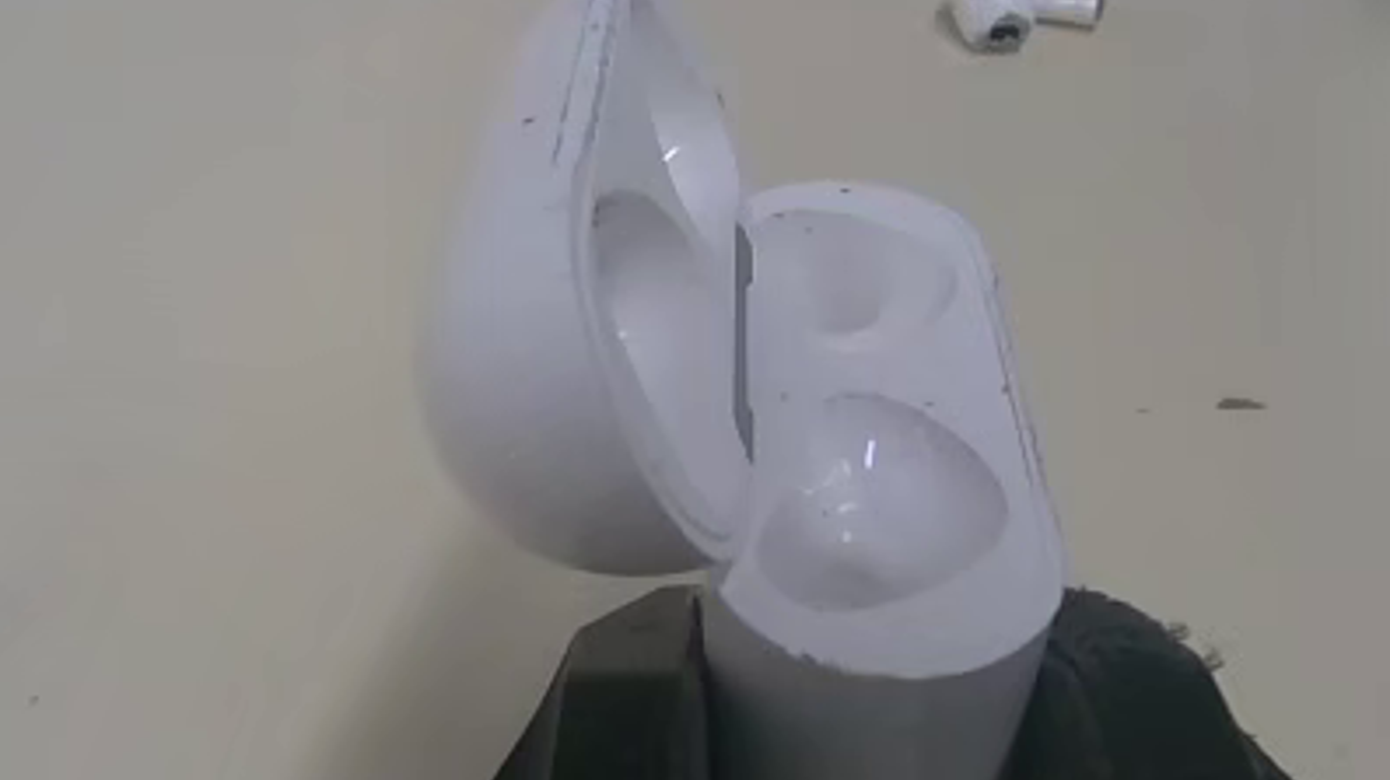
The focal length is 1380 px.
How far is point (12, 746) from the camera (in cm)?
15.2
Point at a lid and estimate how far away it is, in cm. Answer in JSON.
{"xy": [579, 355], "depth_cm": 6.7}
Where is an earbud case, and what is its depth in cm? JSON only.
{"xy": [687, 372], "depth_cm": 8.4}
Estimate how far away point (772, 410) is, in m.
0.09
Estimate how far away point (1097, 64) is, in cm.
24.5
